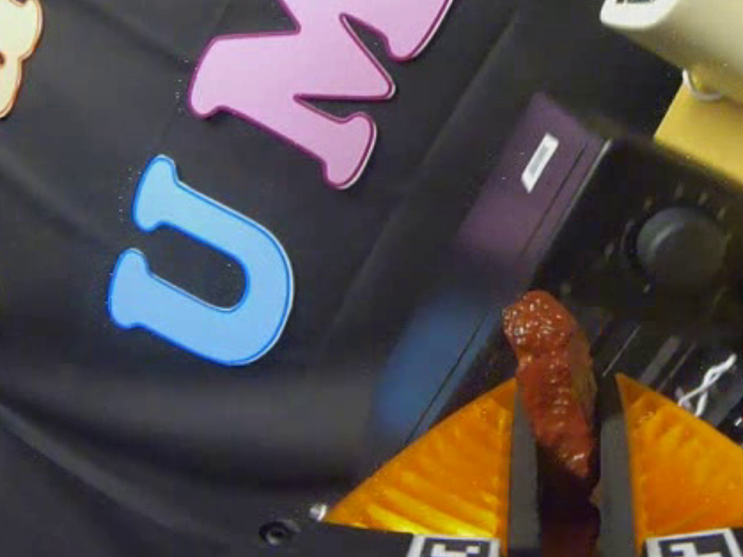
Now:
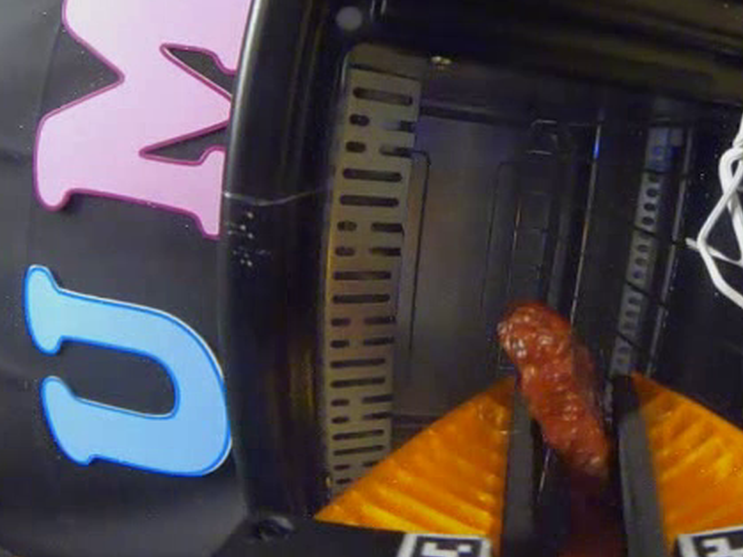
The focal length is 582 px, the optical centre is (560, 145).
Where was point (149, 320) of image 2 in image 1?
[248, 230]
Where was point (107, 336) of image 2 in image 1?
[203, 231]
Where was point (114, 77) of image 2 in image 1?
[290, 26]
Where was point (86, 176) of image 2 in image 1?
[237, 99]
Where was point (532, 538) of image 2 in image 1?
on the gripper
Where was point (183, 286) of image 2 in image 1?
[289, 213]
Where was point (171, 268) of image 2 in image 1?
[284, 195]
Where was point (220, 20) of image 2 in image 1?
[404, 13]
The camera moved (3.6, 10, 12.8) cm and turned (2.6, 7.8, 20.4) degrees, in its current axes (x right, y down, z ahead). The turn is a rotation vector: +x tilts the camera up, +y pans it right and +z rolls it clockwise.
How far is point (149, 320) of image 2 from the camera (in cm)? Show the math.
In image 1: (248, 230)
Lens distortion: too large to triangulate
Estimated depth ≈ 54.6 cm
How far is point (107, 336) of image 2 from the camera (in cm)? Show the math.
In image 1: (203, 231)
Lens distortion: too large to triangulate
Estimated depth ≈ 52.3 cm
